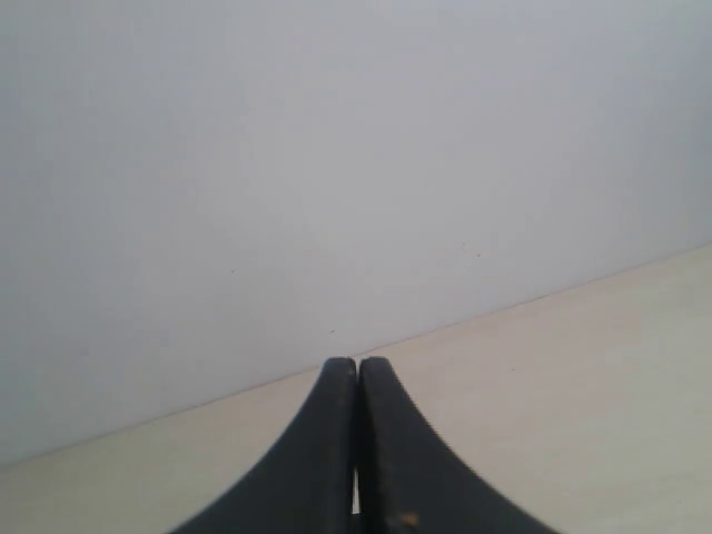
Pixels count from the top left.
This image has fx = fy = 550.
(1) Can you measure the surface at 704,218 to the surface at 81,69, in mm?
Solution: 700
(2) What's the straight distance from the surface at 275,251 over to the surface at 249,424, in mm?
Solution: 200
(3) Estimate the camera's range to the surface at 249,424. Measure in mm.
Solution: 632
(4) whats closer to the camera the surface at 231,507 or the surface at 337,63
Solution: surface at 231,507
